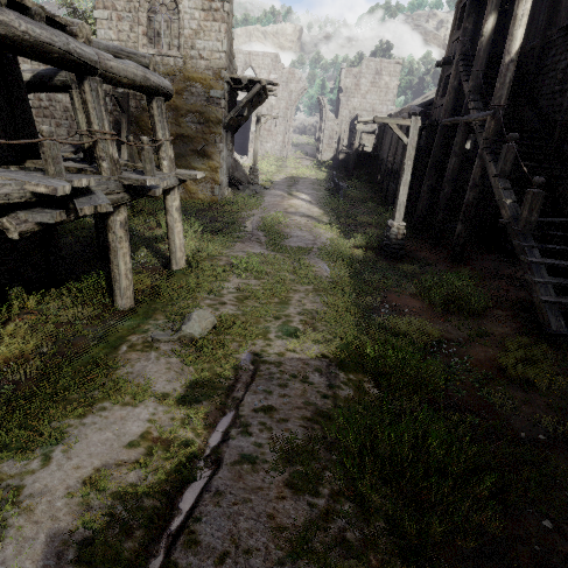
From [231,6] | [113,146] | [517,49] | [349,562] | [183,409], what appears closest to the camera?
[349,562]

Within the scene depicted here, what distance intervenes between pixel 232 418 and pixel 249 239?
29.4 ft

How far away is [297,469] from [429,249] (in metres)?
12.5

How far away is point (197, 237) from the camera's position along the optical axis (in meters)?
13.9

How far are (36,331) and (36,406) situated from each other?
6.92 ft

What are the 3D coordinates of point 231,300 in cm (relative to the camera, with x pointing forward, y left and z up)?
(851, 118, -33)

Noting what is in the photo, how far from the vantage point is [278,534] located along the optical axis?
11.9 feet

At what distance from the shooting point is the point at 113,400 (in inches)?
197

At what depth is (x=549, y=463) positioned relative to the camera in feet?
16.2

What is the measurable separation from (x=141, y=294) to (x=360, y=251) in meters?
7.60

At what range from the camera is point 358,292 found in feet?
30.3

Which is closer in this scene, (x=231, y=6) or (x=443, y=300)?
(x=443, y=300)

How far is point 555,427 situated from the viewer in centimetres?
556

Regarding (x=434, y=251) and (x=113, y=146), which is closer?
(x=113, y=146)

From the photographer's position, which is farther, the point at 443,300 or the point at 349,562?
the point at 443,300

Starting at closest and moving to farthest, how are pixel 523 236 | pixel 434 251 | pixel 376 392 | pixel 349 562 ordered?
pixel 349 562, pixel 376 392, pixel 523 236, pixel 434 251

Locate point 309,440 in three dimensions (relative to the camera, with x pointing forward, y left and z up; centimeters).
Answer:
(474, -31, -188)

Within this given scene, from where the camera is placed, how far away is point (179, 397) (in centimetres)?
526

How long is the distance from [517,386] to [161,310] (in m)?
6.62

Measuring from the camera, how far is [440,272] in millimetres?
12292

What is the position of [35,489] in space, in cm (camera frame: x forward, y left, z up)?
(380, 238, -194)

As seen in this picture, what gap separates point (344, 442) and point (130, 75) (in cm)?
784

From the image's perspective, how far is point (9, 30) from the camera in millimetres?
4820
